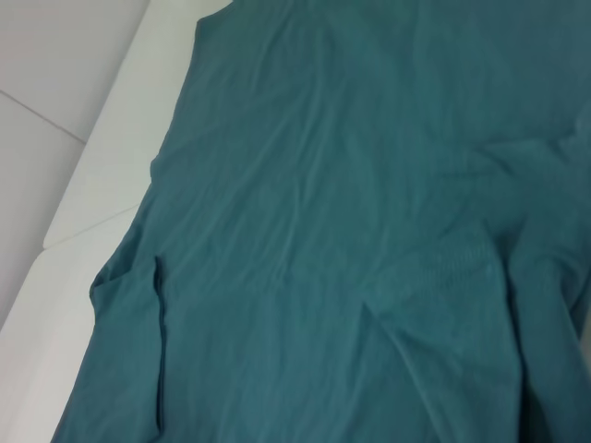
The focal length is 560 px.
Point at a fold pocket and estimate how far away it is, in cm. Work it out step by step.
Pixel: (438, 304)
Edges: (411, 376), (511, 322)
Apparent size = √((511 - 411)² + (376 - 322)²) = 114 px
Physical size ≈ 5.4 cm
Depth = focal length × physical size / apparent size = 560 × 5.4 / 114 = 26.5 cm
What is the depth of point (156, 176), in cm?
63.8
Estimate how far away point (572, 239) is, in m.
0.241
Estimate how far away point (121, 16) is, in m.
1.067
